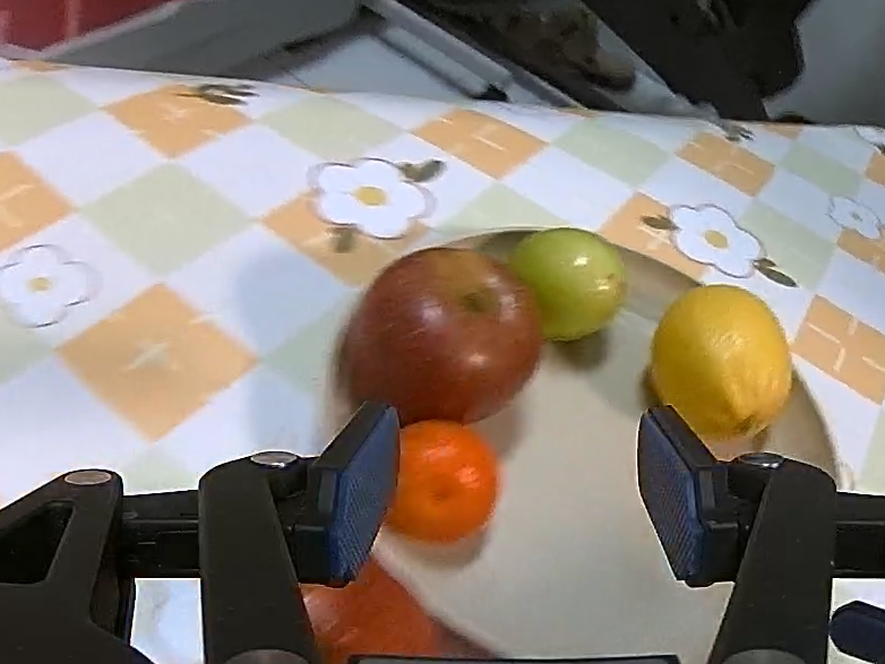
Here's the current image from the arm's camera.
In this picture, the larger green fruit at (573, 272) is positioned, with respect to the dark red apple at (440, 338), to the right.
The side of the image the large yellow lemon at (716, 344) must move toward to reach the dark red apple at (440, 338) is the left.
